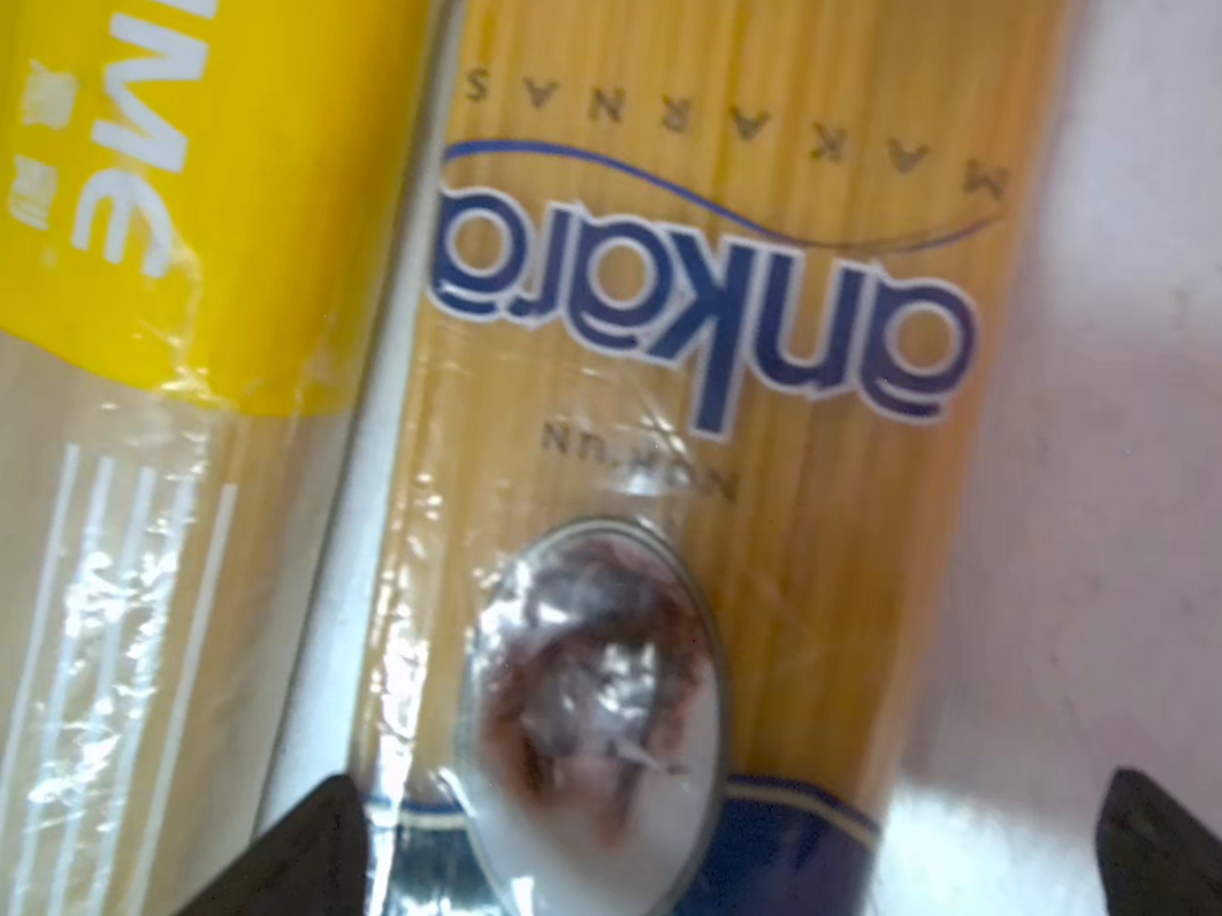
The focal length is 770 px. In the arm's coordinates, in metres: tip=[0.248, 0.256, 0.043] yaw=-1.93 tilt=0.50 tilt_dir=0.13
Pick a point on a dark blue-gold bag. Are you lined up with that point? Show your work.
Dark blue-gold bag: at (710, 260)
Spot straight below the gripper: (725, 782)
Error right in the picture ≈ -0.003 m
Error up in the picture ≈ 0.064 m
Picture right, in the arm's axes = (cos(yaw), sin(yaw)) = (cos(-1.93), sin(-1.93)) = (-0.352, -0.936)
Picture up, in the arm's axes = (-sin(yaw), cos(yaw)) = (0.936, -0.352)
Move = error right × picture right + error up × picture up = -0.003 × (-0.352, -0.936) + 0.064 × (0.936, -0.352) = (0.061, -0.020) m
Goal = tip + move = (0.248, 0.256) + (0.061, -0.020) = (0.309, 0.236) m
Distance to move = √(0.061² + (-0.020)²) = 0.064 m
Lined up (within 0.02 m)? 0.064 ≥ 0.02, so no
